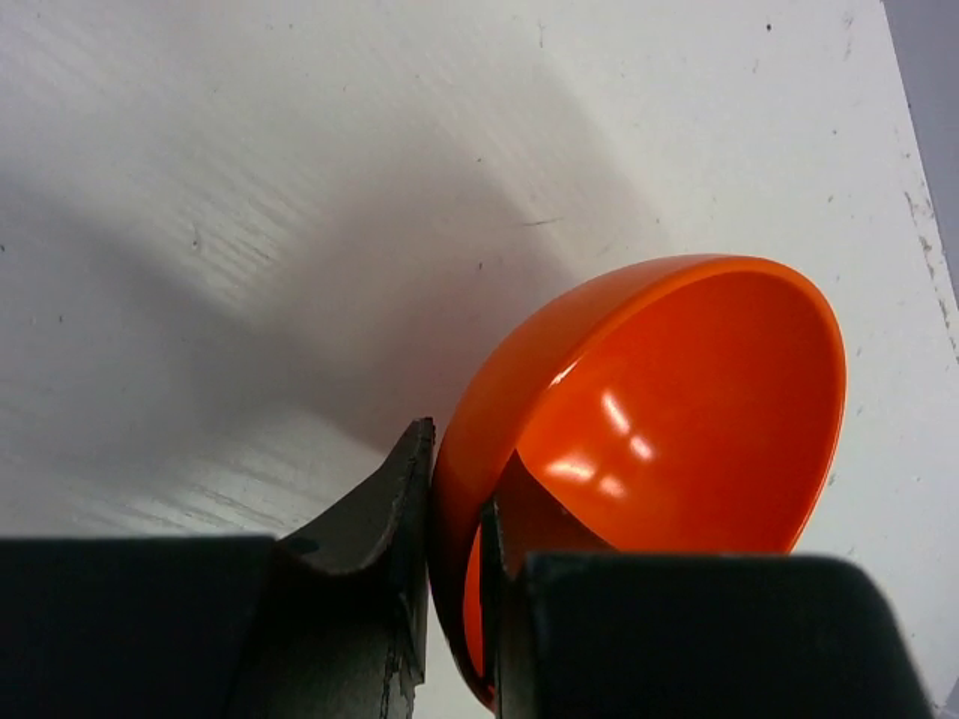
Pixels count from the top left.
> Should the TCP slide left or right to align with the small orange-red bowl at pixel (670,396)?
Right.
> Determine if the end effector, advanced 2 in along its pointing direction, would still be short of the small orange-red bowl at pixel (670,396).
No.
